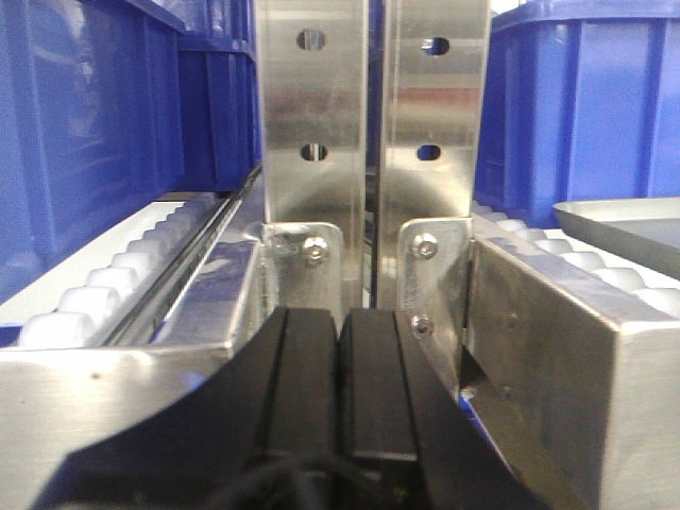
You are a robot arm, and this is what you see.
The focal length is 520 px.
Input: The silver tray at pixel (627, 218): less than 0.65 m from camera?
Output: Yes
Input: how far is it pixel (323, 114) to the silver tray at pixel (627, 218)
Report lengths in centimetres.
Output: 31.4 cm
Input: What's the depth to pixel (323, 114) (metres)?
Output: 0.224 m
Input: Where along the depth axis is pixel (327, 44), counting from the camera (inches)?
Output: 8.6 in
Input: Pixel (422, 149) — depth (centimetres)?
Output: 23.8 cm
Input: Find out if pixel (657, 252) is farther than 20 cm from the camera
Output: Yes
